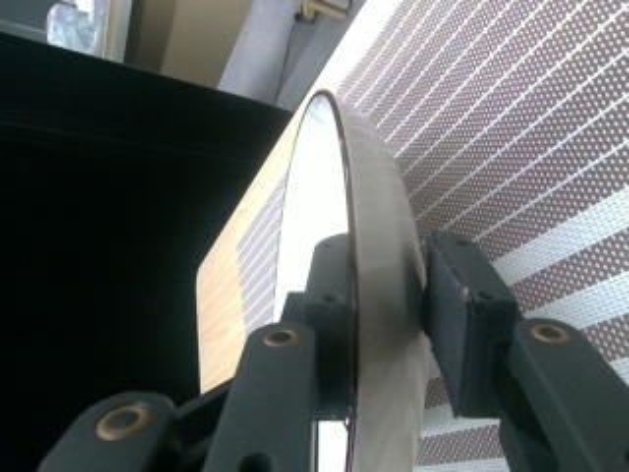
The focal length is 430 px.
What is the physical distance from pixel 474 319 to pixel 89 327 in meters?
1.284

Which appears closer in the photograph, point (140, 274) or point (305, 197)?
point (305, 197)

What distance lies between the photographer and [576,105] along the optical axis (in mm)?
135

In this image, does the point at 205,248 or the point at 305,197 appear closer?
the point at 305,197

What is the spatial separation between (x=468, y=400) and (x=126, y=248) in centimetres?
133.0

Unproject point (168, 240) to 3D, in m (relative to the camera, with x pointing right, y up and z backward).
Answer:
(-0.439, -0.015, -1.339)

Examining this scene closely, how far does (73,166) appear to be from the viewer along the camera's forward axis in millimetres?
1263

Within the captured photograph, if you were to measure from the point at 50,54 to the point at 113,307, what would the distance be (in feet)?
2.213

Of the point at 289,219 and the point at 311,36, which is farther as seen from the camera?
the point at 311,36

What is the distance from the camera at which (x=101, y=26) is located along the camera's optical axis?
5.044 feet

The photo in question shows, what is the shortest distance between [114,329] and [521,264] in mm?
1235

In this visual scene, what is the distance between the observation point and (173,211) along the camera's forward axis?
135.4 centimetres

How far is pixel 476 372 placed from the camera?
0.240 ft

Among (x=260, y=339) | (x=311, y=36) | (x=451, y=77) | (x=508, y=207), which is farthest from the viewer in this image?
(x=311, y=36)

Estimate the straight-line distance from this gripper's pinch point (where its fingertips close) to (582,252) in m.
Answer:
0.071

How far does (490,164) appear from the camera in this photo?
0.167 m

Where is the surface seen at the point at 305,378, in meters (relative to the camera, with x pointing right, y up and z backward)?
(-0.001, -0.020, -0.061)

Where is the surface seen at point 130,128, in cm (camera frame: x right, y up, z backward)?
(-51.6, 30.3, -125.6)

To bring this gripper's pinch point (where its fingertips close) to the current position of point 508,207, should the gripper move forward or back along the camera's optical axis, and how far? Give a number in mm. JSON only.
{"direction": "forward", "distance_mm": 47}

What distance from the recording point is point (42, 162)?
124.9 cm

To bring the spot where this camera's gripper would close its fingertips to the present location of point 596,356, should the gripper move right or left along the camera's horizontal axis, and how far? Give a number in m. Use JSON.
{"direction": "right", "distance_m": 0.022}

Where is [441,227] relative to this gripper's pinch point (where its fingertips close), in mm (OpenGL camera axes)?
(39, 11, -79)

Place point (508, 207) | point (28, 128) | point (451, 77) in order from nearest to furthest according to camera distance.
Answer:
point (508, 207) → point (451, 77) → point (28, 128)

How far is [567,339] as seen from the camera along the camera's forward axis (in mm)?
64

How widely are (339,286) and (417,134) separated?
5.77 inches

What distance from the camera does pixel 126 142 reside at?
1.265 meters

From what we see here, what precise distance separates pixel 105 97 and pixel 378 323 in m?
1.330
